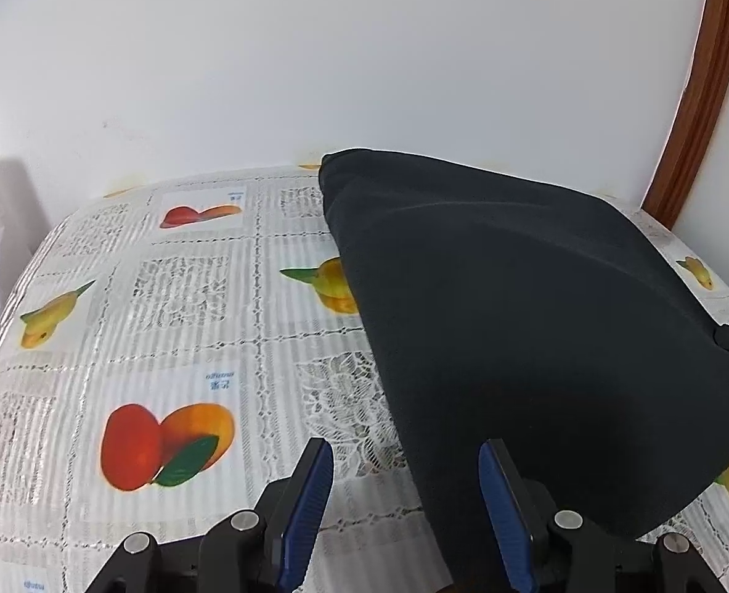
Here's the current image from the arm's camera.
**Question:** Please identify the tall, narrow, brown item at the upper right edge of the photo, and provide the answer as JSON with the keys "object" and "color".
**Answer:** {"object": "wooden trim or frame", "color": "brown"}

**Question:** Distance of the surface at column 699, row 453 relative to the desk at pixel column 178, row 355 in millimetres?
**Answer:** 302mm.

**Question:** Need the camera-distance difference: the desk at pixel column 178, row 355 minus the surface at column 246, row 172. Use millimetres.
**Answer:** -206mm.

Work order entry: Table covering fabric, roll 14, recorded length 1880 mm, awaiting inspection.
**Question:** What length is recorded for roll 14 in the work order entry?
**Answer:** The recorded length for roll 14 is 1880 mm.

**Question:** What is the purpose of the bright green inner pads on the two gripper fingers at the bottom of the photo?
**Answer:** The inner pads on the gripper fingers are blue rather than green, and they appear intended for gripping objects.

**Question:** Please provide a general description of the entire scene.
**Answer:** A dark piece of fabric lies on a surface covered with a white, lace-patterned cloth decorated with pictures of fruit. A pale wall stands behind it, with brown wooden trim at the right. Two dark gripper fingers with blue inner pads extend into view from the bottom.

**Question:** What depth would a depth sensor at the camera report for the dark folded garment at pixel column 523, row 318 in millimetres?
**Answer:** 174mm.

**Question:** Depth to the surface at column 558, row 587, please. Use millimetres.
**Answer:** 51mm.

